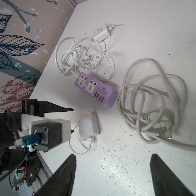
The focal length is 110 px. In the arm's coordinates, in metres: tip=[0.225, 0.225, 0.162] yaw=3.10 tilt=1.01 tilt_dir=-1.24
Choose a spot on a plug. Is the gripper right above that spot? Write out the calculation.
Plug: pixel (89, 127)
Spot straight below the gripper: (151, 154)
Offset right in the picture ≈ -0.141 m
Offset up in the picture ≈ 0.057 m
Picture right, in the arm's axes = (cos(yaw), sin(yaw)) = (cos(3.10), sin(3.10)) = (-0.999, 0.042)
Picture up, in the arm's axes = (-sin(yaw), cos(yaw)) = (-0.042, -0.999)
Move = offset right * picture right + offset up * picture up = -0.141 * (-0.999, 0.042) + 0.057 * (-0.042, -0.999) = (0.138, -0.063) m
New position = tip + move = (0.225, 0.225) + (0.138, -0.063) = (0.363, 0.162) m
Distance to move = sqrt(0.138^2 + (-0.063)^2) = 0.152 m
Lined up (within 0.02 m)? 0.152 >= 0.02, so no
